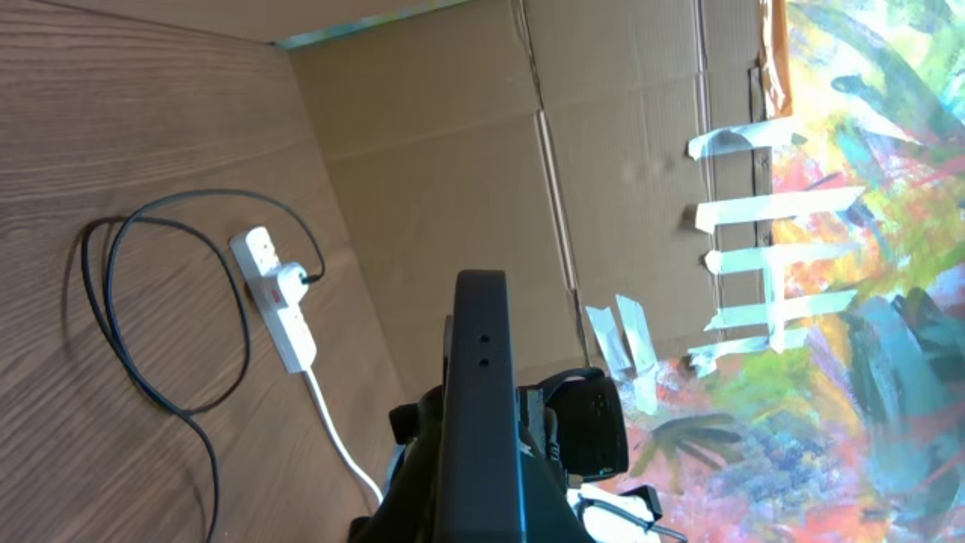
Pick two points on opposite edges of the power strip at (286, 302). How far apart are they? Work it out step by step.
Actual size ≈ 20.3 cm
Endpoints: (254, 229), (313, 361)
Size in pixels = √((313 - 254)² + (361 - 229)²) = 145 px
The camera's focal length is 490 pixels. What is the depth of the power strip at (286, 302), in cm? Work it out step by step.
Depth = focal length · actual size / size in pixels = 490 · 20.3 / 145 = 68.6 cm
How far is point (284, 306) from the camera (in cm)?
62.8
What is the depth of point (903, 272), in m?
1.026
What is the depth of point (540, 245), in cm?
102.2
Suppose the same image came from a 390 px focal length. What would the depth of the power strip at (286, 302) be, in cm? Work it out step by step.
Depth = focal length · actual size / size in pixels = 390 · 20.3 / 145 = 54.6 cm
